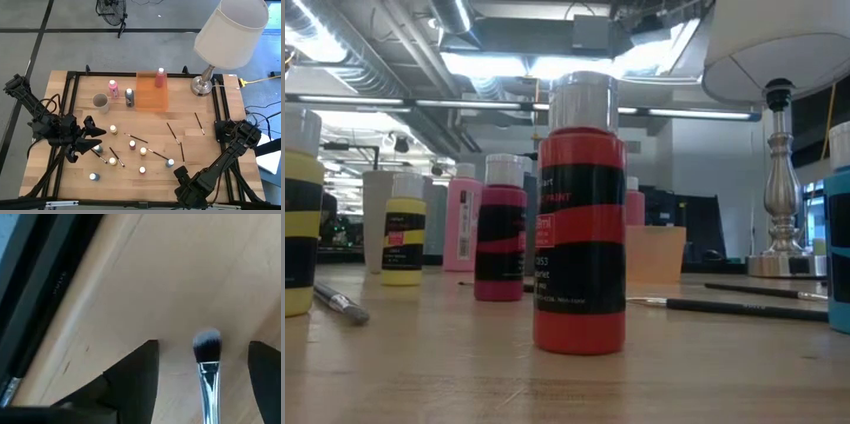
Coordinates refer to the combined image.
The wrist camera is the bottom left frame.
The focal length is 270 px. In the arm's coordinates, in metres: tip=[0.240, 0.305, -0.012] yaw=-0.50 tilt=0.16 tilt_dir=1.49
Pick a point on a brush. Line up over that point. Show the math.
Brush: at (207, 379)
Spot straight below the gripper: (207, 351)
Gap right in the image ≈ 0.000 m
Gap up in the image ≈ -0.012 m
Image right, in the arm's axes = (cos(yaw), sin(yaw)) = (cos(-0.50), sin(-0.50)) = (0.878, -0.479)
Image up, in the arm's axes = (-sin(yaw), cos(yaw)) = (0.479, 0.878)
Move = gap right × image right + gap up × image up = 0.000 × (0.878, -0.479) + (-0.012) × (0.479, 0.878) = (-0.006, -0.011) m
New position = tip + move = (0.240, 0.305) + (-0.006, -0.011) = (0.234, 0.294) m
Length of the move = √((-0.006)² + (-0.011)²) = 0.013 m
Lined up to begin with (within 0.02 m)? 0.013 < 0.02, so yes
